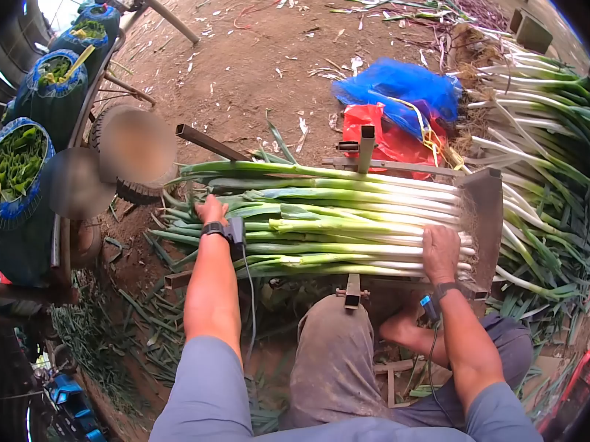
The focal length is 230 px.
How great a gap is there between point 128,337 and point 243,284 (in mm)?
949

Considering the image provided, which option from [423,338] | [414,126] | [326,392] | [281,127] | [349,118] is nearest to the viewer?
[326,392]

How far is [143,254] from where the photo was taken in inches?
38.98

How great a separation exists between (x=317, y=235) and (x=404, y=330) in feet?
1.240

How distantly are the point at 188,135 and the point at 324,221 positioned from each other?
362mm

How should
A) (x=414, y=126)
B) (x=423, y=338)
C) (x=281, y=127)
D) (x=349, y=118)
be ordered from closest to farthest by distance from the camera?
(x=423, y=338) < (x=414, y=126) < (x=349, y=118) < (x=281, y=127)

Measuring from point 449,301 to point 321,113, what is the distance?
747mm

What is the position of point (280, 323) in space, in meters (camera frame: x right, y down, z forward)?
(-0.052, 0.379, 0.776)

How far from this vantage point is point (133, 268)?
1.003 m

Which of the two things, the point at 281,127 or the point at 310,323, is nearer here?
the point at 310,323

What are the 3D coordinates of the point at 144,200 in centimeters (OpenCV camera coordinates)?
(-56.9, -8.4, 71.7)

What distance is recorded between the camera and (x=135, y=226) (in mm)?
1039

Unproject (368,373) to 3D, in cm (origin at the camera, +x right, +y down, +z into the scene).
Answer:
(14.0, 28.2, 33.5)

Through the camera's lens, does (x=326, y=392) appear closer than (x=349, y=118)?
Yes

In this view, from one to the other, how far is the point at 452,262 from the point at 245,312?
2.326ft

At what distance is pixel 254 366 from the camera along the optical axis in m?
0.771

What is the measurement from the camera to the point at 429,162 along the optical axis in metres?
0.640

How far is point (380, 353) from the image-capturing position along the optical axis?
0.660 m

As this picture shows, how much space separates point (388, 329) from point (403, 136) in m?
0.627

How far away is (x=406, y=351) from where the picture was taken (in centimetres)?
63.8

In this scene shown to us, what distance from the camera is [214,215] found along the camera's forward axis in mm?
496

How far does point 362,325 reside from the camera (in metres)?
0.350

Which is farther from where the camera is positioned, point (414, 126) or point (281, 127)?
point (281, 127)
